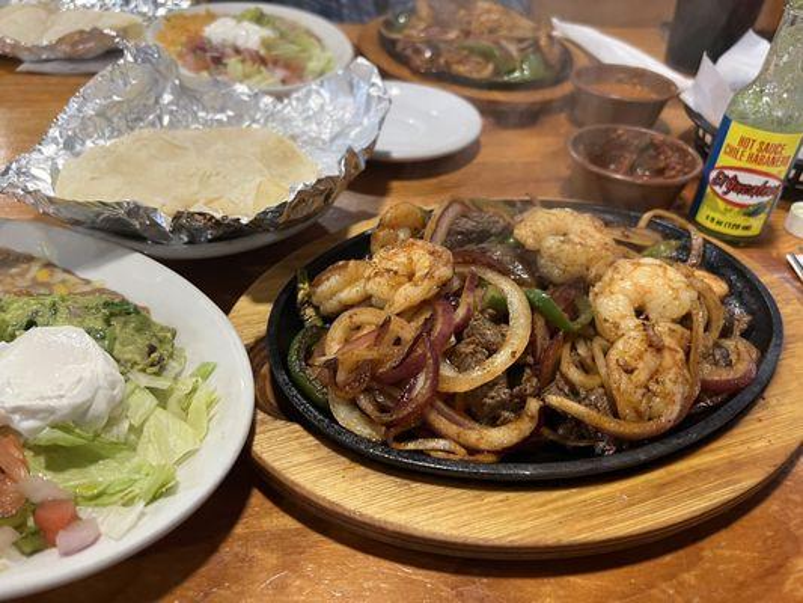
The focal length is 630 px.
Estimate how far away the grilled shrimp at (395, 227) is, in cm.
33.5
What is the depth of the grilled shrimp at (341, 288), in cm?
30.2
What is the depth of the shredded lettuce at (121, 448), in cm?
24.0
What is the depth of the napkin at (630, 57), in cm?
63.2
